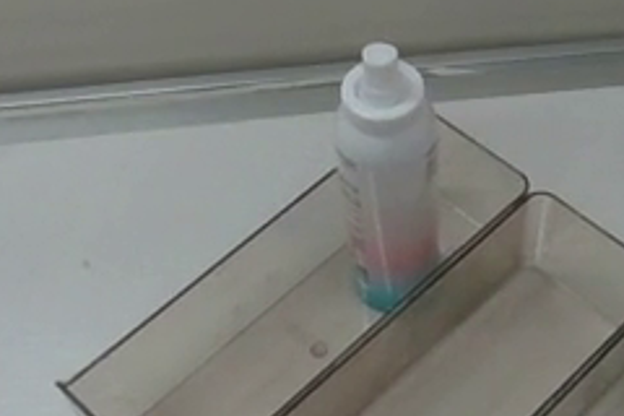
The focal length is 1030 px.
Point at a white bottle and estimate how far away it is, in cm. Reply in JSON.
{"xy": [386, 120], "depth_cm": 40.5}
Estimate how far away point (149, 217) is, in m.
0.560
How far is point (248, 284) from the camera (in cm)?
49.8
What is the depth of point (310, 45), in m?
0.620
